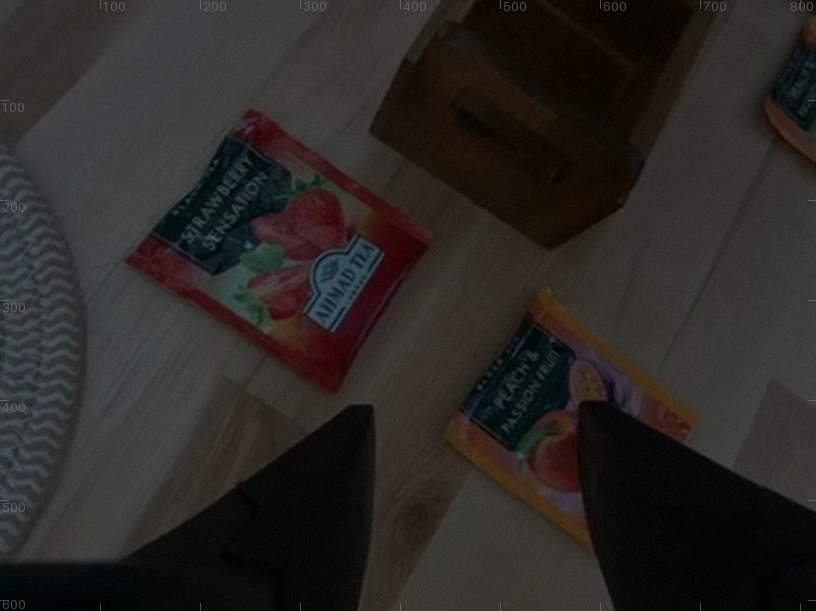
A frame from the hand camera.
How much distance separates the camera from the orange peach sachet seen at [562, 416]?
roughly 23.2 cm
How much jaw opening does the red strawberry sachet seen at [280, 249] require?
roughly 7.1 cm
